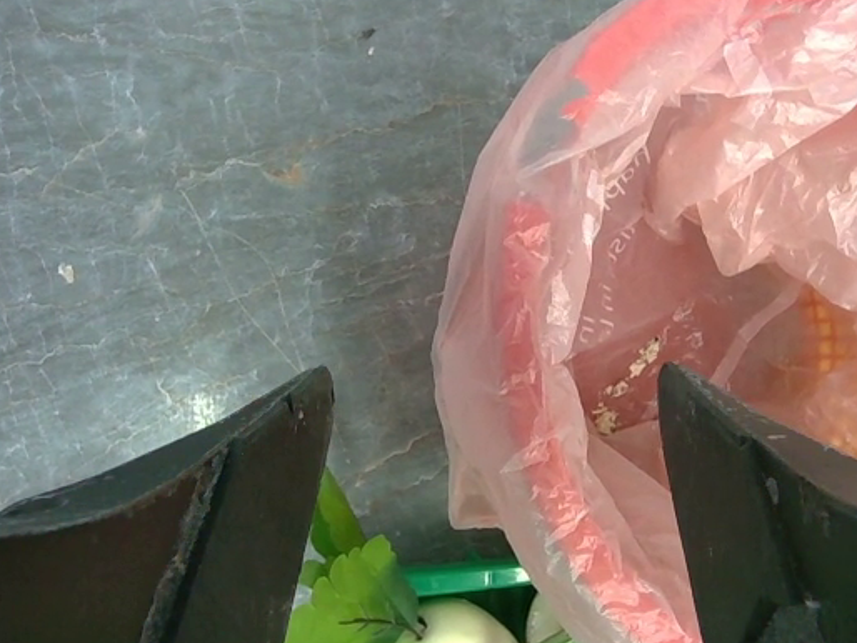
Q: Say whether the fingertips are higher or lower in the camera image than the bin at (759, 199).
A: lower
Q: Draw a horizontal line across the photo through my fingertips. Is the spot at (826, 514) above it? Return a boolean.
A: false
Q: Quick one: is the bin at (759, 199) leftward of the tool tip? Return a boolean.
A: false
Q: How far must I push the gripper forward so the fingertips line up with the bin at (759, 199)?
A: 12.0 cm
